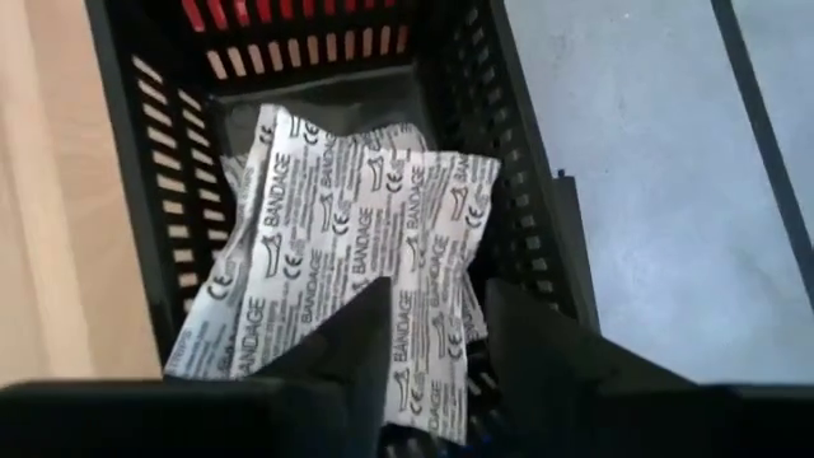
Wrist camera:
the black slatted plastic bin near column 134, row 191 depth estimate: 10 centimetres
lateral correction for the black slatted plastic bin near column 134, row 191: Left 8 centimetres
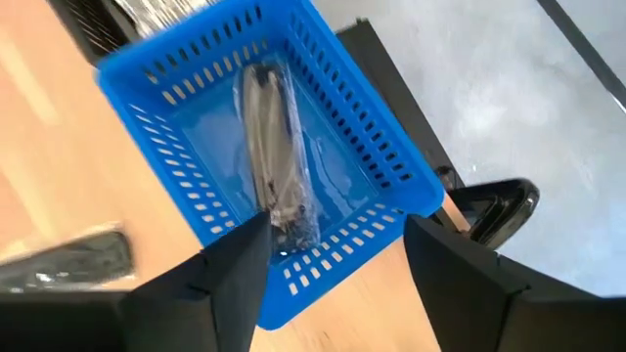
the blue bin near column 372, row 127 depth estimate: 18 centimetres
